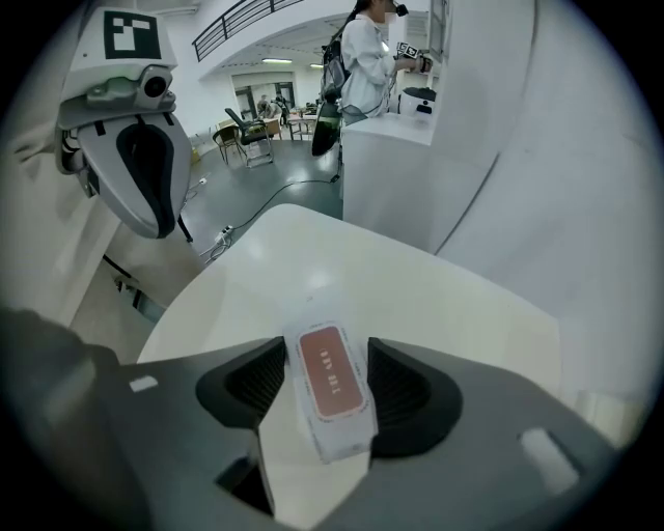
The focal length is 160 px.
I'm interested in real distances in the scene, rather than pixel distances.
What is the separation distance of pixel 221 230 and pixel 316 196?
38.01 inches

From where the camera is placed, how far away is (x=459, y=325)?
10.7 cm

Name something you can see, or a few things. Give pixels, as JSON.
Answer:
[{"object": "clear makeup case", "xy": [328, 390]}]

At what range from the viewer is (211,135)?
2.681m

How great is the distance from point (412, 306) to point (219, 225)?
1.680 meters

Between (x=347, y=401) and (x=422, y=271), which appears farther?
(x=422, y=271)

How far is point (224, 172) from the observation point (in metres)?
2.050

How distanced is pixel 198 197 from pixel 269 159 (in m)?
1.206

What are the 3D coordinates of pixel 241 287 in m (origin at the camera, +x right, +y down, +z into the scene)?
(-0.085, 0.025, 0.140)

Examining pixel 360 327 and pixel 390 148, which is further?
pixel 390 148

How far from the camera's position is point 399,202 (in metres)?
0.669

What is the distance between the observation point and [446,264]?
0.466 feet

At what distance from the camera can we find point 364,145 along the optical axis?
551mm

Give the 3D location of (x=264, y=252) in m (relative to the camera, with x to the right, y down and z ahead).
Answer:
(-0.070, -0.010, 0.163)

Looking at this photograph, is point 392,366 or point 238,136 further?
point 238,136

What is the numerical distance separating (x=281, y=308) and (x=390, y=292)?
0.094 metres

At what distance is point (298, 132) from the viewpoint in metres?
2.715

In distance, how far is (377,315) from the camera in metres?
0.118
